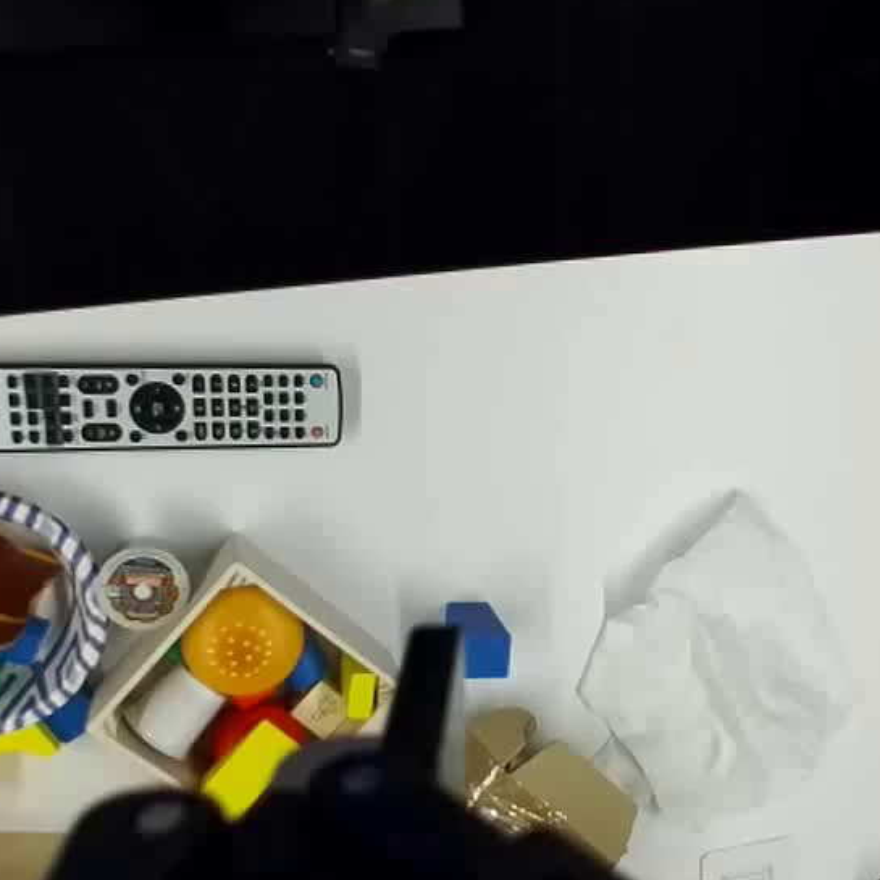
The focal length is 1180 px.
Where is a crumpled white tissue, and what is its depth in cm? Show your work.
Position in the image: (720, 666)
Opposite edges: (609, 740), (822, 599)
Apparent span = √((822 - 609)² + (740 - 599)²) = 255 px
Real span ≈ 18.0 cm
Distance = focal length · real span / apparent span = 1180 · 18.0 / 255 = 83.3 cm
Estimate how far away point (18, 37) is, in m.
1.22
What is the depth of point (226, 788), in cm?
69.2
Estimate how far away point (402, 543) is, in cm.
73.9
